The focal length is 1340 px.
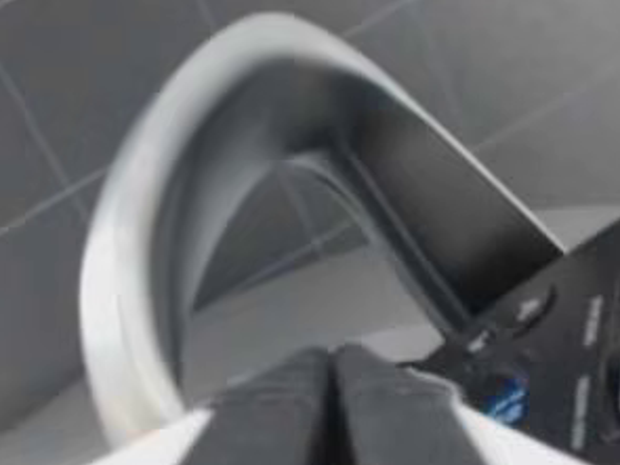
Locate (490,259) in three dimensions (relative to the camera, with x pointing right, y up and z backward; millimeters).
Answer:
(30, -5, -223)

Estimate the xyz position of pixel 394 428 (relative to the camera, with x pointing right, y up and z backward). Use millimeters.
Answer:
(6, -14, -94)

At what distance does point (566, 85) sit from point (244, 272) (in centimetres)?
9.9

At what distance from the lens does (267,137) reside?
7.74 inches

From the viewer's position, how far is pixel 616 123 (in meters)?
0.366

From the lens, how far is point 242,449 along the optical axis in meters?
0.090

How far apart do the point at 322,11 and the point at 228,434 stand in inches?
9.73

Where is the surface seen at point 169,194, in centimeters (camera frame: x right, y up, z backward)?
(-1.7, 0.5, -16.3)

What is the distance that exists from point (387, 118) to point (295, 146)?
0.67 inches

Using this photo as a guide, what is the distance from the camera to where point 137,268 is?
152 mm

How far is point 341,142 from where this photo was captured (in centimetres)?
21.0

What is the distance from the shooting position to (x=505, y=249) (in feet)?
0.734

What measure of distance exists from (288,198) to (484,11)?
0.069 metres

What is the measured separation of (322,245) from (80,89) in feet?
0.246

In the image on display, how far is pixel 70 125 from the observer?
12.57 inches

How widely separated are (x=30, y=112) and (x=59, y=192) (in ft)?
0.068

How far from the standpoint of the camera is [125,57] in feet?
1.046

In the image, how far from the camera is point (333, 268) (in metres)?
0.338
